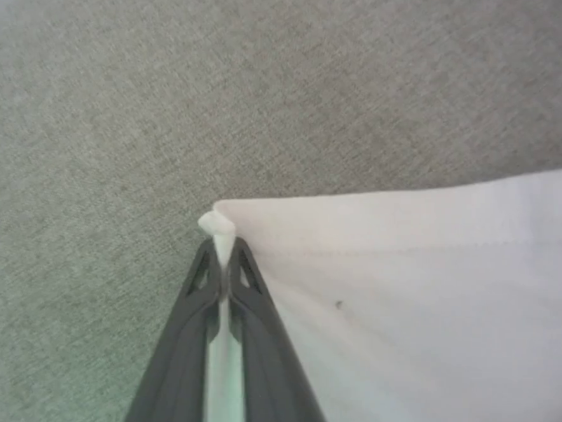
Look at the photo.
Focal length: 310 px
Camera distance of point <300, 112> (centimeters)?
11.6 centimetres
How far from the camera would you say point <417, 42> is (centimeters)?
12.3 centimetres
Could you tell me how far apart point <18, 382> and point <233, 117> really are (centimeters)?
12.1 centimetres
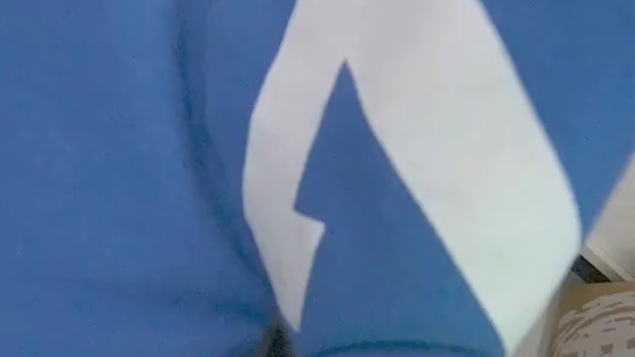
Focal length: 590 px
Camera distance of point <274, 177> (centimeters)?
8.1 centimetres
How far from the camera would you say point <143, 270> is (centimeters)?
10.0 centimetres
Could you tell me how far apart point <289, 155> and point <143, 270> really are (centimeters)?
3.8 centimetres
